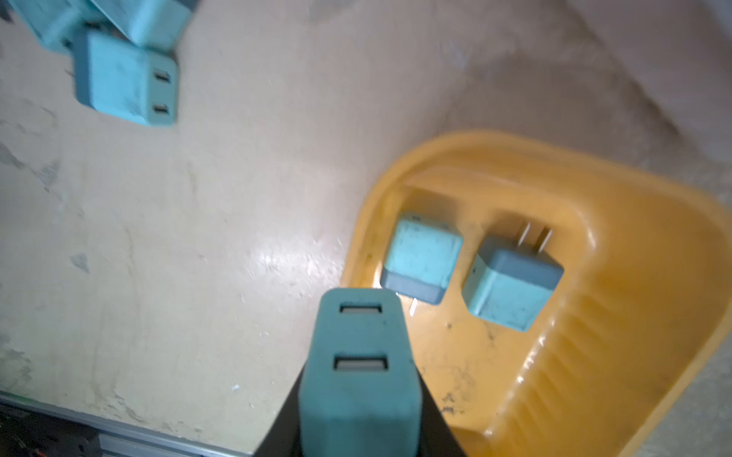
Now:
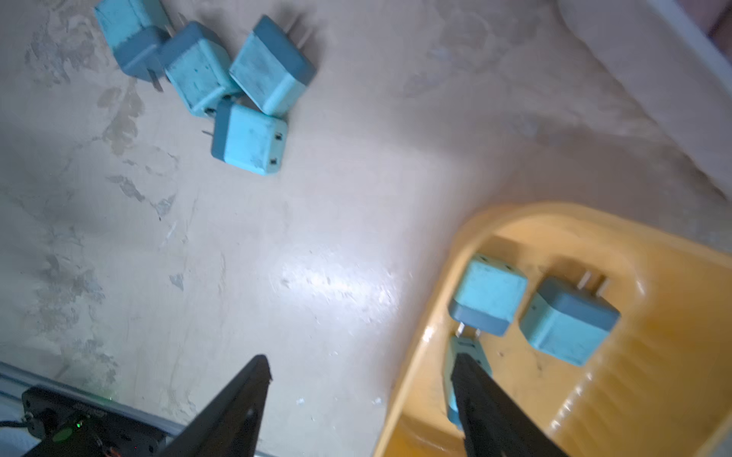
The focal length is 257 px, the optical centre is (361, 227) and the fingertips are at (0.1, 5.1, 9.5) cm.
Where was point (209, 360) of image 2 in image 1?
[130, 349]
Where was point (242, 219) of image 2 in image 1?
[141, 184]
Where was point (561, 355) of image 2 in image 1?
[503, 321]
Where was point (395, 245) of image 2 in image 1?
[319, 207]
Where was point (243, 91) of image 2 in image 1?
[104, 15]
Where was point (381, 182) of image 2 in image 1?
[296, 132]
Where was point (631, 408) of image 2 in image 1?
[583, 373]
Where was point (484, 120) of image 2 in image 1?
[408, 50]
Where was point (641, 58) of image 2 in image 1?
out of view
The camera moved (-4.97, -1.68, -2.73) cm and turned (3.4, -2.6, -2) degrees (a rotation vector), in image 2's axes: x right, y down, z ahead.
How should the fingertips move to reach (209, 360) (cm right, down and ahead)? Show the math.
Match in image 1: (130, 349)
Lens distortion: small
Corrected for the turn = (130, 349) rotated by (-3.4, 2.6, 2) degrees = (140, 355)
Parallax in x = 140 - 209 = -69 px
Pixels from centre = 140 - 361 = -221 px
Depth = (focal length · move right - pixels from centre · move ahead) / parallax = (257 · (-4.97) - (-221) · (-2.73)) / (-69) = (-1277.29 - 603.33) / (-69) = -1880.62 / (-69) = 27.3 cm
Right of the camera ≈ -16.3 cm
Down from the camera ≈ 13.2 cm
From the fingertips = (right, down, depth) - fingertips = (-16.3, 13.2, 27.3) - (0.1, 5.1, 9.5) = (-16.4, 8.1, 17.8) cm
Would closing now pinch that exact spot? no
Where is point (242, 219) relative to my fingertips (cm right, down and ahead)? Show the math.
Match in image 1: (141, 184)
Lens distortion: small
Corrected for the turn = (141, 184) rotated by (-3.4, 2.6, 2) degrees = (164, 194)
Parallax in x = 164 - 242 = -78 px
Pixels from centre = 164 - 361 = -197 px
Depth = (focal length · move right - pixels from centre · move ahead) / parallax = (257 · (-4.97) - (-197) · (-2.73)) / (-78) = (-1277.29 - 537.81) / (-78) = -1815.1 / (-78) = 23.3 cm
Right of the camera = (x - centre x) · depth / focal length = (242 - 361) · 23.3 / 257 = -10.8 cm
Down from the camera = (y - centre y) · depth / focal length = (219 - 227) · 23.3 / 257 = -0.7 cm
From the fingertips = (right, down, depth) - fingertips = (-10.8, -0.7, 23.3) - (0.1, 5.1, 9.5) = (-10.9, -5.8, 13.8) cm
Would closing now pinch that exact spot? no
